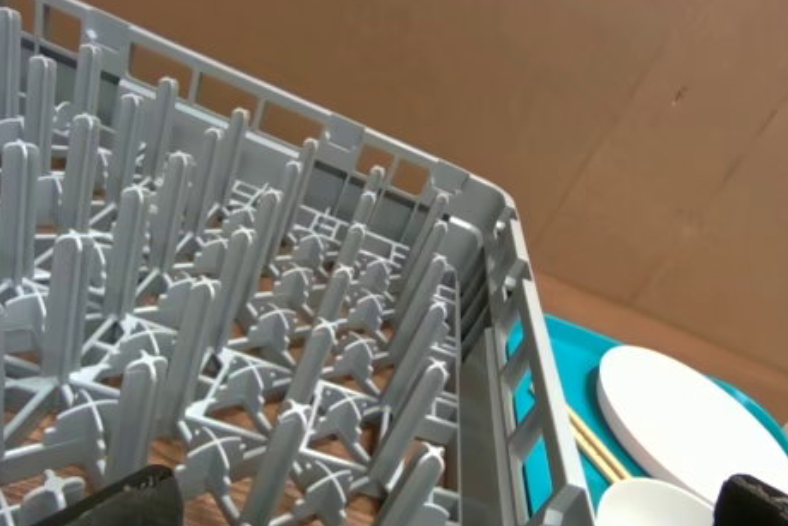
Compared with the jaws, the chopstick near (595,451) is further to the right in the image.
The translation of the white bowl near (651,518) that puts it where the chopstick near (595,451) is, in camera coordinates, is 2 cm left, 2 cm up and 6 cm forward.
